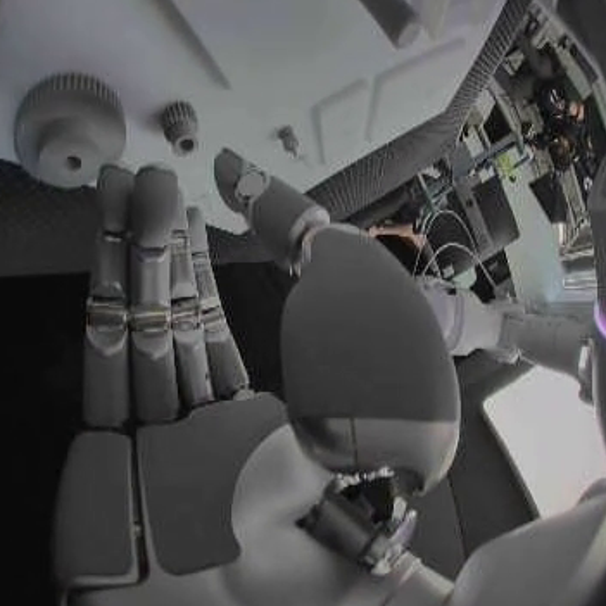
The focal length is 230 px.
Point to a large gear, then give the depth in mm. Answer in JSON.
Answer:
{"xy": [68, 130], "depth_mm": 50}

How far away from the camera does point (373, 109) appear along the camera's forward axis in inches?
7.79

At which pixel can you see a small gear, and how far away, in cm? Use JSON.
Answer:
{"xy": [178, 118], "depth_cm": 9.8}

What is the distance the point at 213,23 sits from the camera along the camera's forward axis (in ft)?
0.201

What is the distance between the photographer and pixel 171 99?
9.3cm

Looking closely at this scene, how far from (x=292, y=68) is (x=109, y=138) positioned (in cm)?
11.3

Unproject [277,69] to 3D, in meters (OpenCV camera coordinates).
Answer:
(-0.010, -0.111, 0.109)

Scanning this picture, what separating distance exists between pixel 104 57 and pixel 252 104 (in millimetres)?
99

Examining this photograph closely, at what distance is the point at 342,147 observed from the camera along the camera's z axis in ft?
0.820

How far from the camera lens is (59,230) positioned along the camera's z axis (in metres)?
0.114

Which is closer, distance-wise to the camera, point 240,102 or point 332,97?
point 240,102

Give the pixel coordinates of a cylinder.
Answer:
(384, 2)

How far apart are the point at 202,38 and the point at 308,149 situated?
0.170 m

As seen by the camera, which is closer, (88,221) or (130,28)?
(130,28)

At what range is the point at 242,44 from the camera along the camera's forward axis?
0.260 ft

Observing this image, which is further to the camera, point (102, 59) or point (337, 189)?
point (337, 189)

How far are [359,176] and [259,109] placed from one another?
31.5 cm

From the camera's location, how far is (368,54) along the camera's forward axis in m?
0.130

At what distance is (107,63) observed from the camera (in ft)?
0.173

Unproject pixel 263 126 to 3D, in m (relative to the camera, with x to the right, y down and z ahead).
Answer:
(-0.028, -0.111, 0.158)
